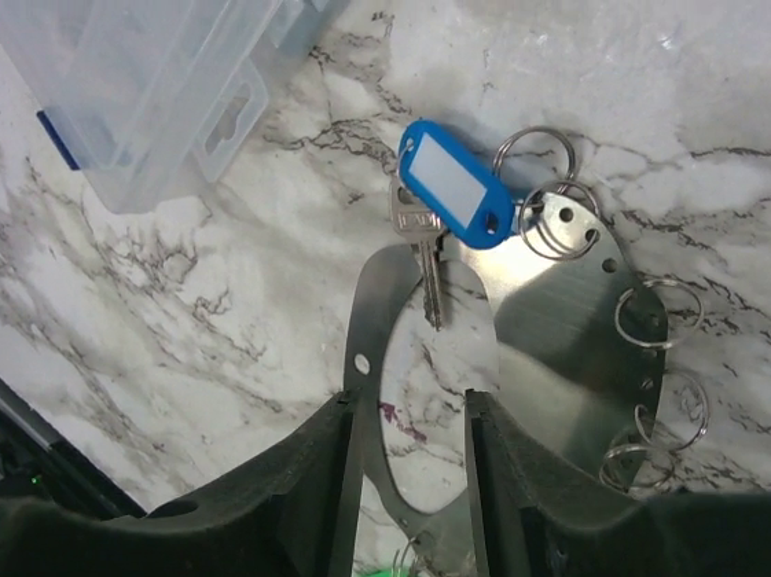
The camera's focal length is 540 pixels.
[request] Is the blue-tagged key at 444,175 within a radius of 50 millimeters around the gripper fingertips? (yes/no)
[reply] no
